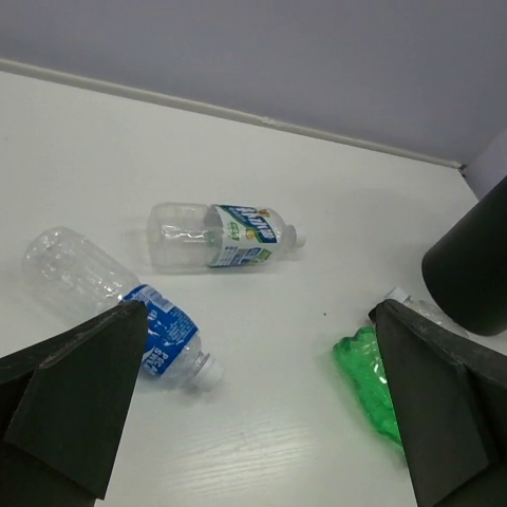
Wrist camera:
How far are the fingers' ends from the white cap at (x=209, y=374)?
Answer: The fingertips are 254 mm from the white cap at (x=209, y=374).
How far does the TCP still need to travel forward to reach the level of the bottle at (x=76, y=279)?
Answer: About 164 mm along the axis.
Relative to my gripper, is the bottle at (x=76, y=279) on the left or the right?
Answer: Easy: left.
